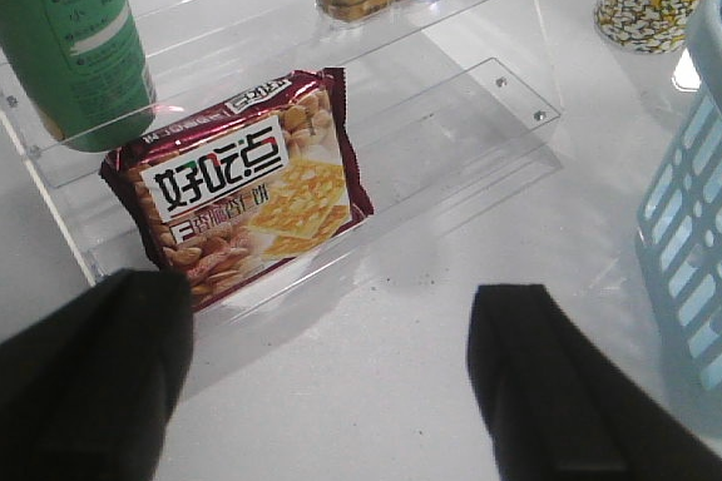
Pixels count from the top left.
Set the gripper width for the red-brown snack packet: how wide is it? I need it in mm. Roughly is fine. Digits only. 135
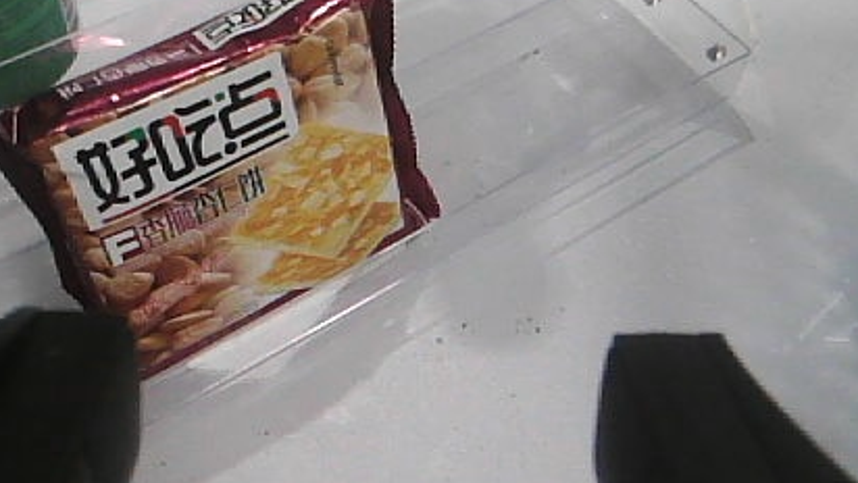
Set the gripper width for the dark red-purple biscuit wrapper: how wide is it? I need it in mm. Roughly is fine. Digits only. 134
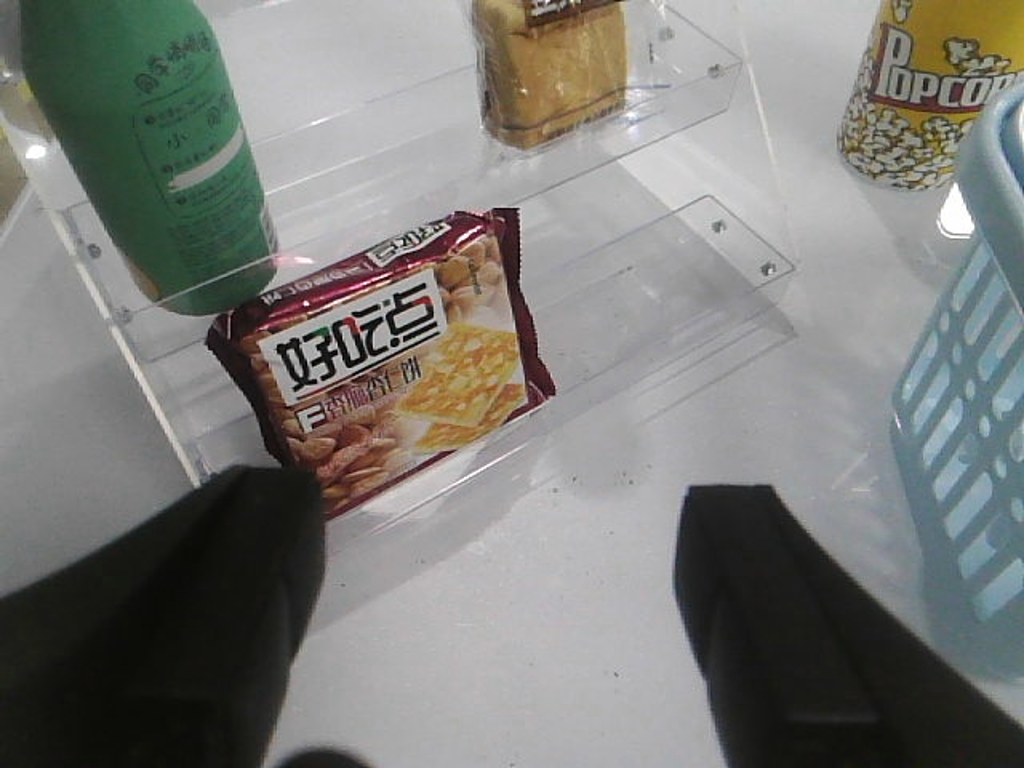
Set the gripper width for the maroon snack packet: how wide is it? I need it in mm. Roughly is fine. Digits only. 135
